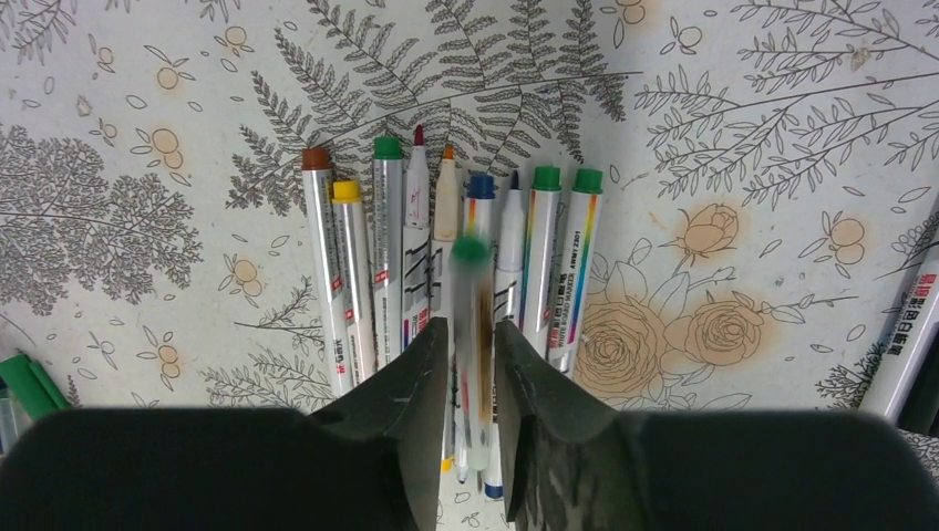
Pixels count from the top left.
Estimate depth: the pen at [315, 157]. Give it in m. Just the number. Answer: 0.174
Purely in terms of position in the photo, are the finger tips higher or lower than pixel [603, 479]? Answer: higher
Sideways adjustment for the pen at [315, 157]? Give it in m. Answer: 0.057 to the left
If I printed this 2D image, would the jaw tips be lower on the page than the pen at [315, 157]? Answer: yes
